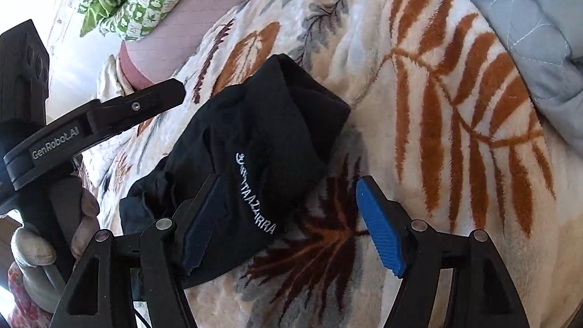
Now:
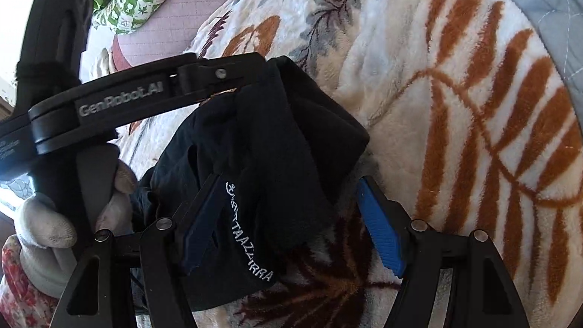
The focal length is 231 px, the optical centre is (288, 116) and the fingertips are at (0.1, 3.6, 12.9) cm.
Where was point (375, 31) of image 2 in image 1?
[356, 28]
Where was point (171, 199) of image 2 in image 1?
[186, 176]
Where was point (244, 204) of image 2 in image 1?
[252, 168]
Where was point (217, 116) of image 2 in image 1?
[228, 101]
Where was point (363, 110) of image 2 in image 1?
[348, 93]
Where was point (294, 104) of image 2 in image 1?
[293, 89]
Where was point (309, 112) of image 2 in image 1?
[304, 96]
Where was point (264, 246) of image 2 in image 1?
[268, 202]
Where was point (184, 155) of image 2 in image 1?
[198, 138]
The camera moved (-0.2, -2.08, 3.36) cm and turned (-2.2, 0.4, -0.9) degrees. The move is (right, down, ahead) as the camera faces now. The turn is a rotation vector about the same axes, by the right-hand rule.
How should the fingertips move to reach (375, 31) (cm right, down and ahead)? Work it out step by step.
Same point in image 1: (356, 28)
Lens distortion: too large to triangulate
Estimated depth ≈ 15.0 cm
Right of the camera ≈ 6.3 cm
Down from the camera ≈ -6.1 cm
From the fingertips = (right, down, depth) - fingertips = (6.3, -6.1, 15.0) - (0.1, 3.6, 12.9) = (6.2, -9.7, 2.1) cm
Would closing now pinch that exact spot? no
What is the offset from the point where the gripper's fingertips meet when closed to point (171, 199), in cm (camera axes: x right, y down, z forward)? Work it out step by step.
Same point in image 1: (186, 176)
Lens distortion: too large to triangulate
Estimated depth ≈ 16.5 cm
Right of the camera ≈ -9.7 cm
Down from the camera ≈ 6.8 cm
From the fingertips = (right, down, depth) - fingertips = (-9.7, 6.8, 16.5) - (0.1, 3.6, 12.9) = (-9.8, 3.2, 3.6) cm
Would closing now pinch that exact spot? no
